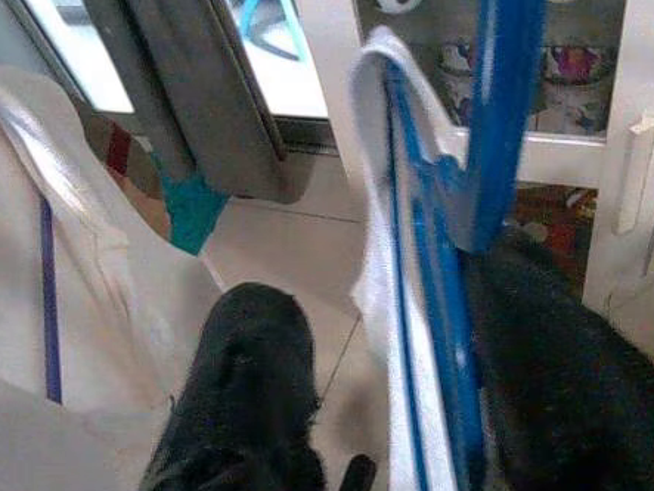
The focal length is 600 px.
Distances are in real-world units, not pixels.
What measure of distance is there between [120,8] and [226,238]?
0.442 m

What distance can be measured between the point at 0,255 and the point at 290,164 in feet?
2.962

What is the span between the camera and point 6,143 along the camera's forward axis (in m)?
0.273

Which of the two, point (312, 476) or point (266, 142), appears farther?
point (266, 142)

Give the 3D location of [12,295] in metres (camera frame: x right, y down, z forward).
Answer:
(-0.131, 0.021, 0.252)

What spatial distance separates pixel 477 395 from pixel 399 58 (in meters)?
0.117

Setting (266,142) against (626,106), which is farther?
(266,142)

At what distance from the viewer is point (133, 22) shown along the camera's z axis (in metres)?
1.038

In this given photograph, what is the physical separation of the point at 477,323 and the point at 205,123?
41.80 inches

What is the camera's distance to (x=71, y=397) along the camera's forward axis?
255 mm

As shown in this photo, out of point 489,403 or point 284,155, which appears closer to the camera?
point 489,403

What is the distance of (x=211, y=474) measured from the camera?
0.062 metres

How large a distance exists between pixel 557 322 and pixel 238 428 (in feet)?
0.126

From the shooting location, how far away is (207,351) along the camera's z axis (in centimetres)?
7.9

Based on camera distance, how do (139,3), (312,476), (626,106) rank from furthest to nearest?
(139,3)
(626,106)
(312,476)

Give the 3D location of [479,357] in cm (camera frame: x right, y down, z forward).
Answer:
(2.0, 1.5, 7.9)

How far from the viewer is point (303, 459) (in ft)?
0.225

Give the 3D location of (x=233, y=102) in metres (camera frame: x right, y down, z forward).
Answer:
(-0.162, -0.251, 1.048)

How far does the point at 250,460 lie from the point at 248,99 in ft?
3.383

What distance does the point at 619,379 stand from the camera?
63 millimetres

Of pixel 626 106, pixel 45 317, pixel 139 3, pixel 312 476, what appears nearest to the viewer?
pixel 312 476

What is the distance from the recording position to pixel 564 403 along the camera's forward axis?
0.062 m

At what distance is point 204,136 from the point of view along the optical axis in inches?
43.79
